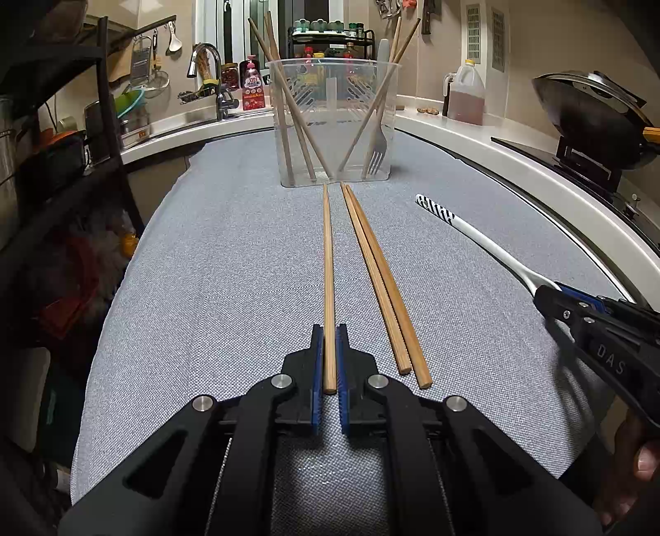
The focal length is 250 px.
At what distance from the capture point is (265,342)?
12.9 centimetres

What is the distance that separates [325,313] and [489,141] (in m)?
0.477

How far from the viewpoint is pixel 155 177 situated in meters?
0.617

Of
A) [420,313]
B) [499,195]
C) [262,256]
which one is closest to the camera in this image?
[420,313]

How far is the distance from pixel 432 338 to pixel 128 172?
2.928 ft

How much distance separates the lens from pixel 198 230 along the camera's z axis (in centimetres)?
22.3

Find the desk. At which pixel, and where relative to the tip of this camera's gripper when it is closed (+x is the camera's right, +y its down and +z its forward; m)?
(214, 268), offset (-0.086, -0.034, 0.046)

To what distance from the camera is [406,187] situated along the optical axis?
11.49 inches

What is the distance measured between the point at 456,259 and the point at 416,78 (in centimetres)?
91.1

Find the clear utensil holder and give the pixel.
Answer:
[333,120]

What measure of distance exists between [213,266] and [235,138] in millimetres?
578

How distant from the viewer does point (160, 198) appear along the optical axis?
26.13 inches

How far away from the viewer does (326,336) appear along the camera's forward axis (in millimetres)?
132

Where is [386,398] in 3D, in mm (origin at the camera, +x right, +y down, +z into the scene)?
(17, 40, 69)

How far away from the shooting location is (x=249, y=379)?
11.1 cm

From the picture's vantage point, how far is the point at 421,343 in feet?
0.416

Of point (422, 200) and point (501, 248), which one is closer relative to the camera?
point (501, 248)

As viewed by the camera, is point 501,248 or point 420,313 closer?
point 420,313

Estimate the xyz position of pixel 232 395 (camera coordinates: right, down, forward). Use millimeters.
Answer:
(-47, 60, 103)
